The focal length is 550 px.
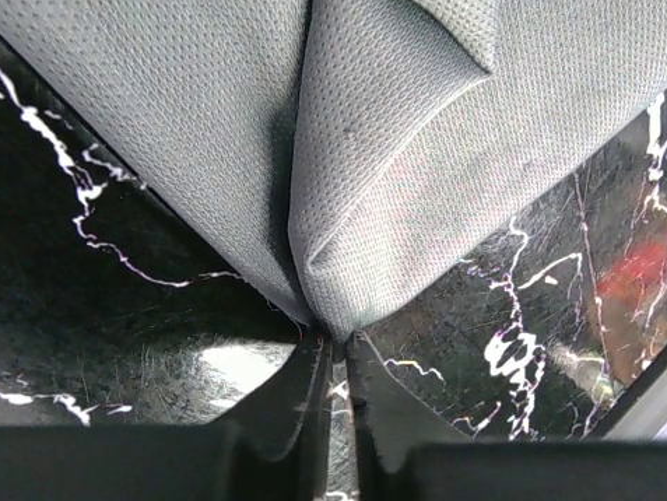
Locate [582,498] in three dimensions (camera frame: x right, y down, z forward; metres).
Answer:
(0.014, 0.014, 0.031)

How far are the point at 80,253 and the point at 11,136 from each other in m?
0.024

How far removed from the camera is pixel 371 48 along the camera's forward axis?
9.9 cm

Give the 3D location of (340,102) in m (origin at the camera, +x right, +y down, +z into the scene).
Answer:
(0.001, -0.027, 0.103)

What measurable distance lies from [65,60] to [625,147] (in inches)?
7.44

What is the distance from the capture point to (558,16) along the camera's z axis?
11.8 cm

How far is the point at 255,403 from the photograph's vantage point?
0.090m

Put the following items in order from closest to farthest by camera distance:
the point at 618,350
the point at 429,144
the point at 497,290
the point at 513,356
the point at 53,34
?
the point at 53,34, the point at 429,144, the point at 497,290, the point at 513,356, the point at 618,350

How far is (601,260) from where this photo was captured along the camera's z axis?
23.7 cm

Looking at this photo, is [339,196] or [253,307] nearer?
[339,196]

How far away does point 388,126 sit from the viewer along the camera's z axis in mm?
104

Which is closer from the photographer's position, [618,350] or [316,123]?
[316,123]

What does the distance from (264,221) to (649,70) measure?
0.099m

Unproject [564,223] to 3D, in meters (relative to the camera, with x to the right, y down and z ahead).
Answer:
(0.086, -0.010, 0.201)

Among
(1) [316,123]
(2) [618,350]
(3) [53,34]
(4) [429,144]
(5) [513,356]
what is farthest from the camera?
(2) [618,350]

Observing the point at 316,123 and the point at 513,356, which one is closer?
the point at 316,123

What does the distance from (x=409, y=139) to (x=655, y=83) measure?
7.3 cm

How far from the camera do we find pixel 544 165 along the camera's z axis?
5.53 inches

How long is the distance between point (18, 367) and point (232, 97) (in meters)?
0.067

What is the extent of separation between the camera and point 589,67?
127 millimetres

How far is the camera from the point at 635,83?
0.432ft

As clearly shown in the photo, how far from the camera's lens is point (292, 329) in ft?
0.476

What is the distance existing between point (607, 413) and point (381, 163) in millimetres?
366
